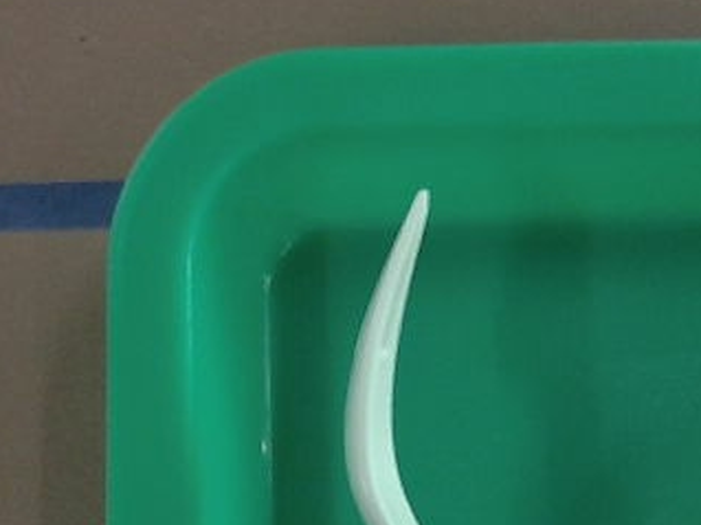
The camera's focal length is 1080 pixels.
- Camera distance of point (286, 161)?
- 7.6 inches
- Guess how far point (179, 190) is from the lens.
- 7.4 inches
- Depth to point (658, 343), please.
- 7.8 inches
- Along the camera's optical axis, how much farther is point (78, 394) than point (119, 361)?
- 1.3 inches
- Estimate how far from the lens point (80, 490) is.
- 8.3 inches
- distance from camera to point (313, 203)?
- 7.9 inches
